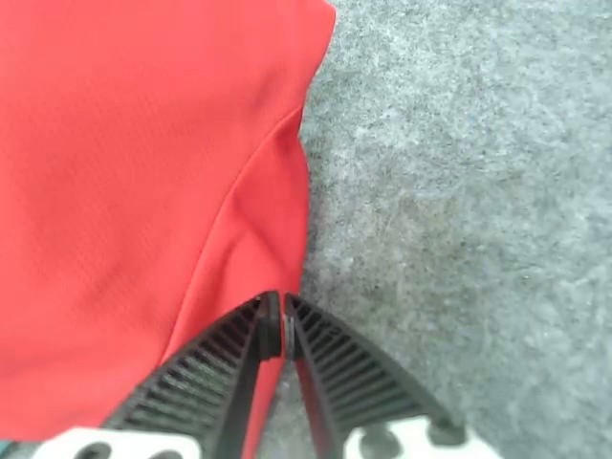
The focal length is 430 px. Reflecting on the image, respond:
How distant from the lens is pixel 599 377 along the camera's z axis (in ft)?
0.55

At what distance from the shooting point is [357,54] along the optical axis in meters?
0.21

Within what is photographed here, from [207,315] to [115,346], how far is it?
32 millimetres

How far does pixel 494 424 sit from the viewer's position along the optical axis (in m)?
0.16

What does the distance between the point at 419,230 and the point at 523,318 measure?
0.05 metres

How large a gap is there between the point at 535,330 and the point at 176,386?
146 millimetres

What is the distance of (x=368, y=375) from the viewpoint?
92mm

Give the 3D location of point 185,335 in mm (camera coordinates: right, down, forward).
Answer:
(-37, 37, 146)

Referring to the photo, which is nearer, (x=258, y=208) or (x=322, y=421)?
(x=322, y=421)

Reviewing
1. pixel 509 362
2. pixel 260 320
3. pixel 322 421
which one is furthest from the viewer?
pixel 509 362

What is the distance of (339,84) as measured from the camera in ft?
0.68

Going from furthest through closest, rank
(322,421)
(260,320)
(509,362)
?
1. (509,362)
2. (260,320)
3. (322,421)

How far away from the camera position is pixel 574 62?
0.21 metres

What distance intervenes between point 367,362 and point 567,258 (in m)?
0.13

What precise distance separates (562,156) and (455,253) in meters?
0.07

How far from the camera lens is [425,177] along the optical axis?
0.632ft

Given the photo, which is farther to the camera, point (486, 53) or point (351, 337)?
point (486, 53)

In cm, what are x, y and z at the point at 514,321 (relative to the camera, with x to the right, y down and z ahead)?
(8.7, 3.8, 17.4)

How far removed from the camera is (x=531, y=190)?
0.19 meters

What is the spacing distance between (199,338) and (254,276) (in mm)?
48

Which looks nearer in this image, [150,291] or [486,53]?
[150,291]

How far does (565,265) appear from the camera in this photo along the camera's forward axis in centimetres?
18.0

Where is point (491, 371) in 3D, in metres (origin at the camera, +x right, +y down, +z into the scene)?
(0.075, 0.057, 0.169)
